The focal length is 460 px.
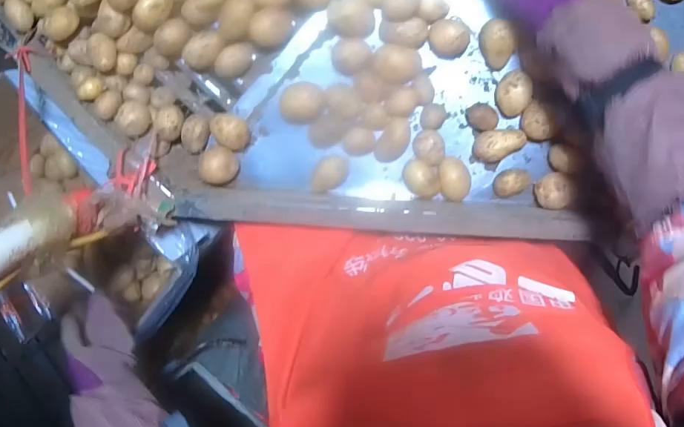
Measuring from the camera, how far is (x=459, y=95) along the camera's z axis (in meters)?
0.49

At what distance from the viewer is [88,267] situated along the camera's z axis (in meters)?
0.67

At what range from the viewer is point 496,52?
0.48 m

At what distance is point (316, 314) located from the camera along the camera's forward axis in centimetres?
48.4

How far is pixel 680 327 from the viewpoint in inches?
8.69

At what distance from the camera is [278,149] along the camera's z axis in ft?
1.76

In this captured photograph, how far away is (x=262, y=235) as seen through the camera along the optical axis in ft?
1.85

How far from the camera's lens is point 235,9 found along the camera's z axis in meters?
0.46
